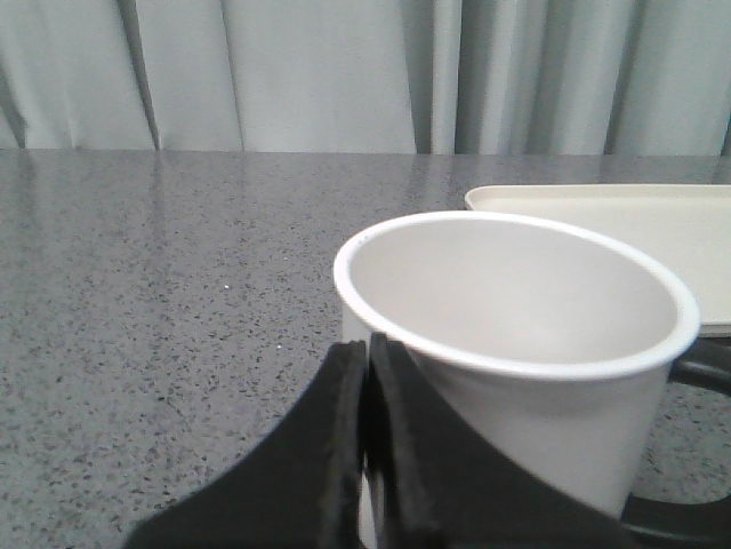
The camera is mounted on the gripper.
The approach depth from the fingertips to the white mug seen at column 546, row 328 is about 74 mm.
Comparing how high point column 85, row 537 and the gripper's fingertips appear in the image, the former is lower.
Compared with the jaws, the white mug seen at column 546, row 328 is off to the right.
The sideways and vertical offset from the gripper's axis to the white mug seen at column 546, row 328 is 63 mm to the right and 21 mm down.
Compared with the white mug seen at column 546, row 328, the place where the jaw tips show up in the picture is lower.
